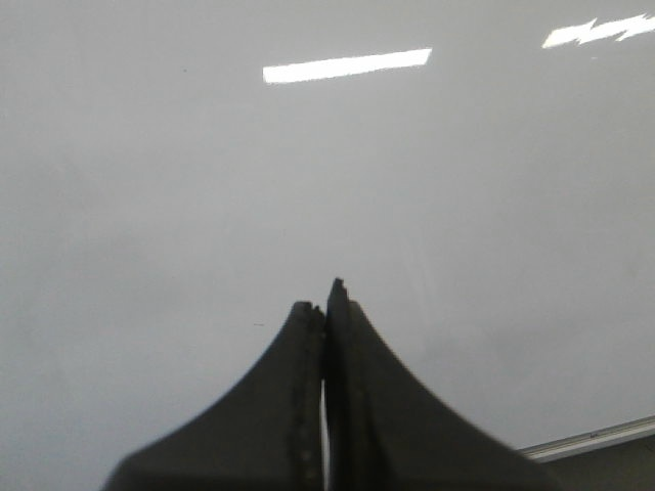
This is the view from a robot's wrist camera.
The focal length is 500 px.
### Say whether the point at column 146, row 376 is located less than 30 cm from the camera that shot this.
No.

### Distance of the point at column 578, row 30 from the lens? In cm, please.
36.0 cm.

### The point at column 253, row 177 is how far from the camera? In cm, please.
34.4 cm.

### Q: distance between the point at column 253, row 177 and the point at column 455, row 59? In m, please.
0.163 m.

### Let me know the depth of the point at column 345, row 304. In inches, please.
4.3 in.

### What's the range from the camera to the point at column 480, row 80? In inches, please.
14.0 in.

